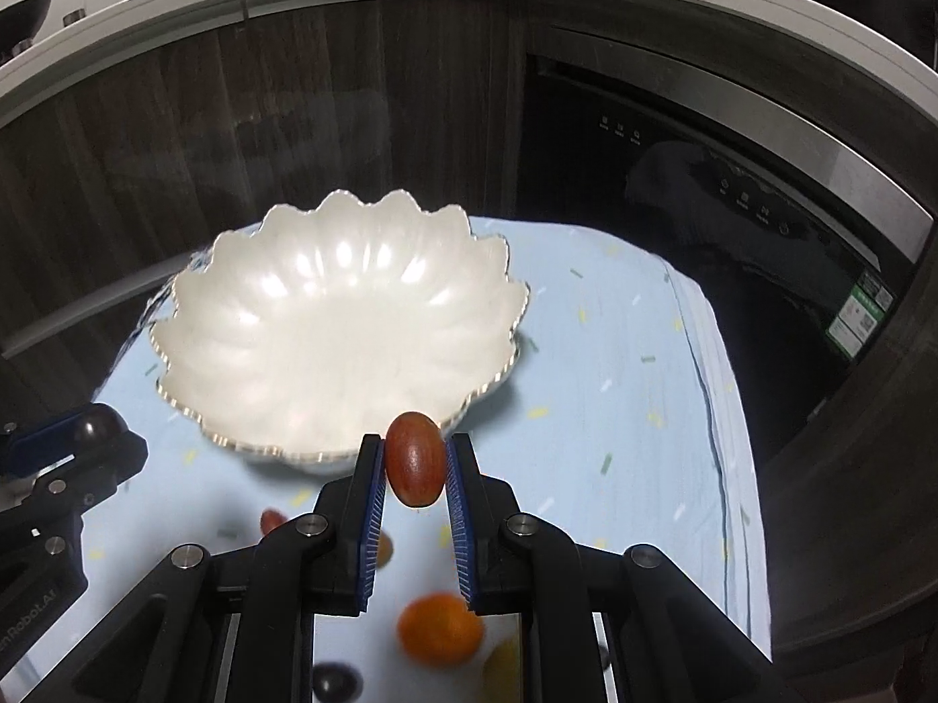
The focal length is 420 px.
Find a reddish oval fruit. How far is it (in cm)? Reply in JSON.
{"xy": [414, 448], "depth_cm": 11.4}
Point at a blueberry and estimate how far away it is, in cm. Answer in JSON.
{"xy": [335, 682], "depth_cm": 15.2}
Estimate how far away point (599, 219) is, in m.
0.547
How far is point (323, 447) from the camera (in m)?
0.269
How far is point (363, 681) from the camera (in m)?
0.167
